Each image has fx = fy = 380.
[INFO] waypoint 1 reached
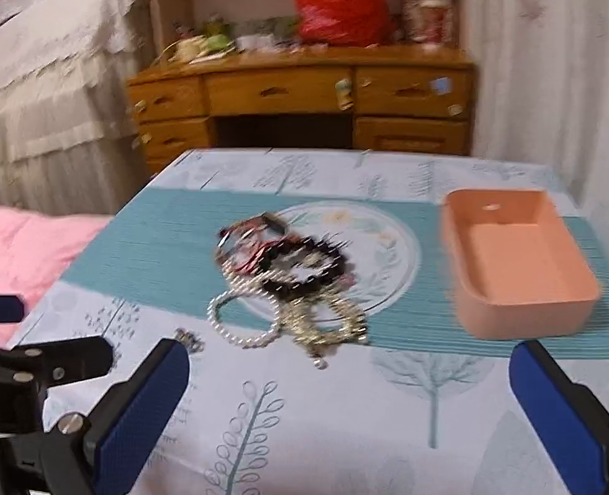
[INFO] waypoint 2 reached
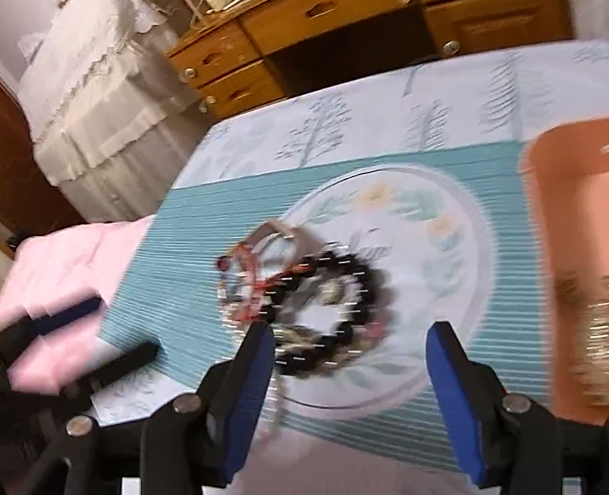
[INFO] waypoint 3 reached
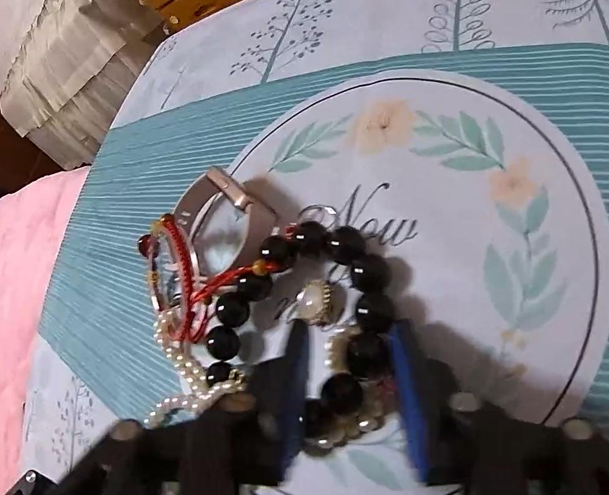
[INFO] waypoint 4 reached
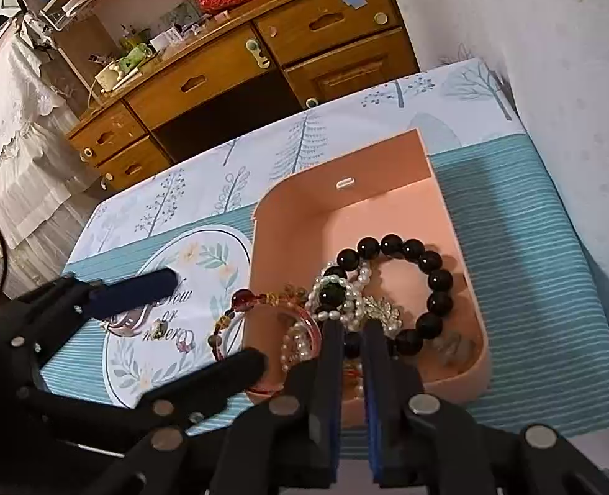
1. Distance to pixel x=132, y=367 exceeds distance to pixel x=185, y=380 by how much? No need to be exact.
19 centimeters
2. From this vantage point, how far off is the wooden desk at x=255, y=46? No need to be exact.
88 centimeters
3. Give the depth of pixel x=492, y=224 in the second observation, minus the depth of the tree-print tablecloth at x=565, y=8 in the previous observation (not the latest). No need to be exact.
9 centimeters
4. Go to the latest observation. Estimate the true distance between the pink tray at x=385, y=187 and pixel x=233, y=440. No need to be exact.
25 centimeters
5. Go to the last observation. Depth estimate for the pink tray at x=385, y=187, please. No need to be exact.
29 centimeters
